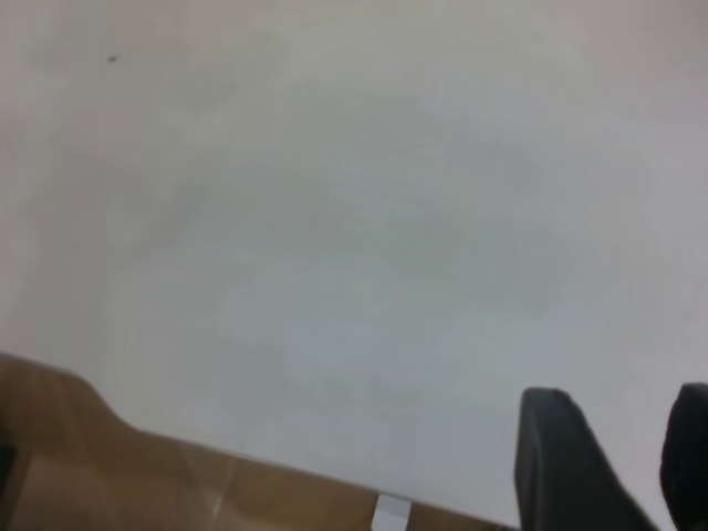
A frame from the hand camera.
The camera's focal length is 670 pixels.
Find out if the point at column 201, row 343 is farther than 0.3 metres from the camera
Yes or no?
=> yes
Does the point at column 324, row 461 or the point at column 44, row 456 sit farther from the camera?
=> point at column 44, row 456
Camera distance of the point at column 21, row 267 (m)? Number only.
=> 0.475
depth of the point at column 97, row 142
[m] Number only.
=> 0.513
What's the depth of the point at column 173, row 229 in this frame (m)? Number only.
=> 0.493
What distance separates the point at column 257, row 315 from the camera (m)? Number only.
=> 0.474
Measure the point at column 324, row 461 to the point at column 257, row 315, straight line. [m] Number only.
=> 0.110
